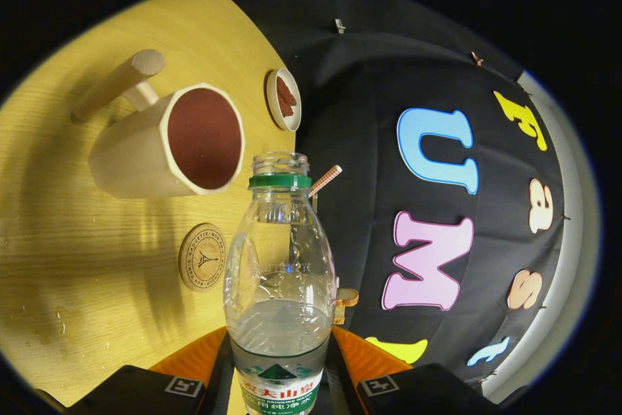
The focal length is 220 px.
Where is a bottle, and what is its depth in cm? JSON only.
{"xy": [279, 282], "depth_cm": 9.6}
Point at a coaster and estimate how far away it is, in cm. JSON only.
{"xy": [202, 257], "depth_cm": 25.6}
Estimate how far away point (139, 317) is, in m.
0.166
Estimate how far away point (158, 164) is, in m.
0.094
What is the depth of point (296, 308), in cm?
9.6
